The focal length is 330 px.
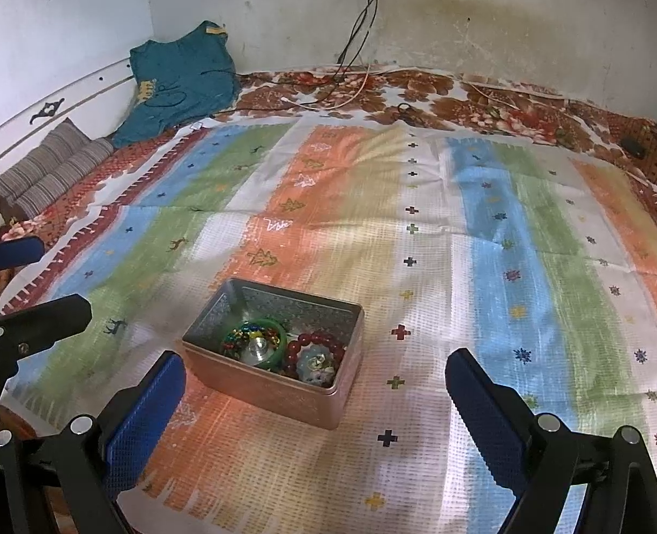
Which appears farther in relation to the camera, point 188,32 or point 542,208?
point 188,32

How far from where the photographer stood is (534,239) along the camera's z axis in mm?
432

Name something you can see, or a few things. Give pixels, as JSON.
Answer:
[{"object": "bracelet", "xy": [316, 356]}, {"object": "bangle", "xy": [257, 342]}]

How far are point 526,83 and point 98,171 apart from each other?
1.328 m

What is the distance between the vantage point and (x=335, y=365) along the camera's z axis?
0.304 metres

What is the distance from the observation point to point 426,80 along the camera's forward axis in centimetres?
88.8

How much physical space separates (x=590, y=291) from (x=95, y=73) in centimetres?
146.4

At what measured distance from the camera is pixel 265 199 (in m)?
0.537

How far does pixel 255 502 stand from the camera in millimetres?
207

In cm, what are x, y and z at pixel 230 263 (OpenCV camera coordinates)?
(-12.8, -0.4, 42.3)

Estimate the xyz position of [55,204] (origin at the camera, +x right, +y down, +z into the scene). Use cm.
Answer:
(-66.9, -15.3, 59.9)

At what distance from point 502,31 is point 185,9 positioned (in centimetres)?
117.2

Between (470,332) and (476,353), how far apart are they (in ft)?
0.089

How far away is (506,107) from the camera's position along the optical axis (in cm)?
78.7

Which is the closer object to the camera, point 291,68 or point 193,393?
point 193,393

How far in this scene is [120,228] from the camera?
0.506 metres

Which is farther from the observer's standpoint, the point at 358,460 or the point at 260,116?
the point at 260,116

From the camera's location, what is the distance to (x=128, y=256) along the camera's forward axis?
447 mm
